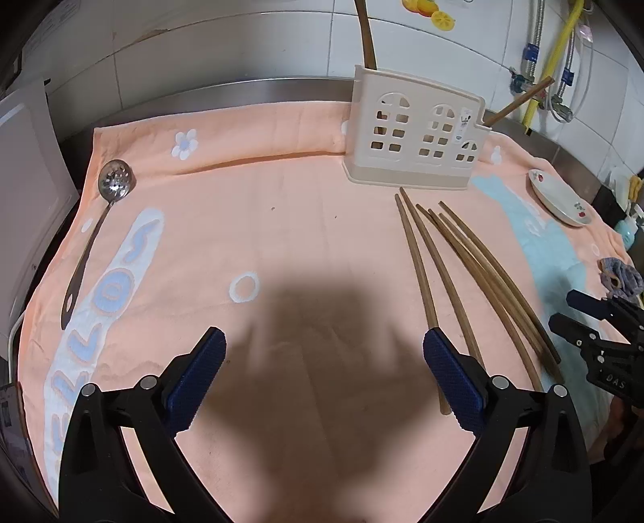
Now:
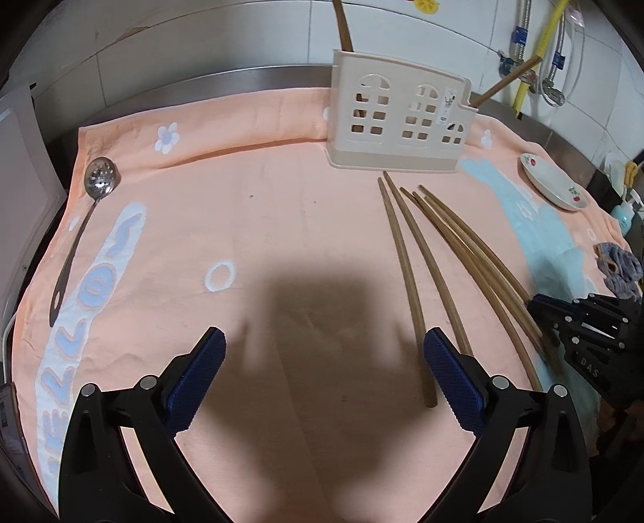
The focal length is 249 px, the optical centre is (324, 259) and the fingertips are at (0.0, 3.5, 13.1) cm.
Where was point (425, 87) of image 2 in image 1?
[443, 107]
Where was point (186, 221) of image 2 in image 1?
[207, 230]
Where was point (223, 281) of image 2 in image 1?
[248, 293]
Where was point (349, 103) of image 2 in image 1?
[369, 121]
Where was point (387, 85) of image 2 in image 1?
[407, 104]
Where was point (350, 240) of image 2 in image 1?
[370, 256]
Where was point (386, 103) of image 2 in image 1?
[405, 121]
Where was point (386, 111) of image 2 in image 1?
[405, 129]
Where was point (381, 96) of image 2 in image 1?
[401, 114]
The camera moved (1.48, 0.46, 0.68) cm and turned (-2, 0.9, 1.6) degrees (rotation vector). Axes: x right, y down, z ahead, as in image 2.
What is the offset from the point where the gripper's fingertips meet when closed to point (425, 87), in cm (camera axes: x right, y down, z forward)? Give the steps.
In image 1: (443, 107)
Lens distortion: too large to triangulate
Depth ≈ 20.7 cm
Right of the camera ≈ 11.1 cm
Down from the camera ≈ -18.8 cm
From the fingertips = (right, down, depth) - fingertips = (11.1, -18.8, 20.7) - (0.0, 3.5, 13.1) = (11.1, -22.3, 7.6) cm
Between the fingers? no
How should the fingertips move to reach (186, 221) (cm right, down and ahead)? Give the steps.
In image 1: (207, 230)
Lens distortion: too large to triangulate
Depth ≈ 21.6 cm
Right of the camera ≈ -13.5 cm
Down from the camera ≈ -3.8 cm
From the fingertips = (right, down, depth) - fingertips = (-13.5, -3.8, 21.6) - (0.0, 3.5, 13.1) = (-13.5, -7.3, 8.5) cm
Between the fingers? no
